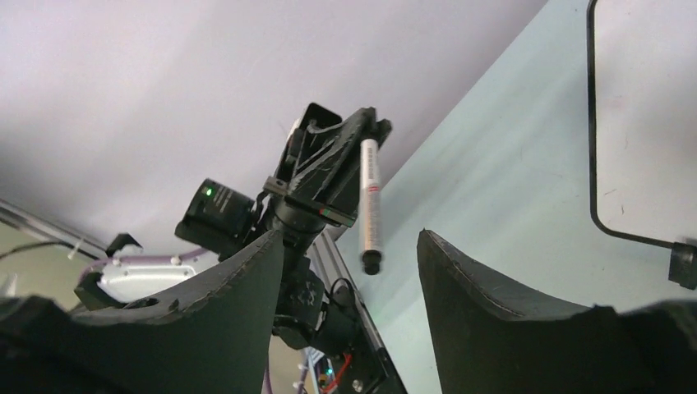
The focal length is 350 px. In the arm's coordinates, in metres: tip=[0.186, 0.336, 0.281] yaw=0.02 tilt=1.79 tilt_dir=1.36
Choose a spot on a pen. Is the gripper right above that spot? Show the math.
Pen: pixel (371, 204)
Spot straight below the gripper: (379, 261)
Error right in the picture ≈ 0.003 m
Error up in the picture ≈ 0.035 m
Picture right, in the arm's axes = (cos(yaw), sin(yaw)) = (cos(0.02), sin(0.02)) = (1.000, 0.020)
Picture up, in the arm's axes = (-sin(yaw), cos(yaw)) = (-0.020, 1.000)
Move = error right * picture right + error up * picture up = 0.003 * (1.000, 0.020) + 0.035 * (-0.020, 1.000) = (0.002, 0.035) m
Goal = tip + move = (0.186, 0.336) + (0.002, 0.035) = (0.188, 0.371) m
Length of the move = sqrt(0.002^2 + 0.035^2) = 0.035 m
Lined up (within 0.02 m)? 0.035 >= 0.02, so no
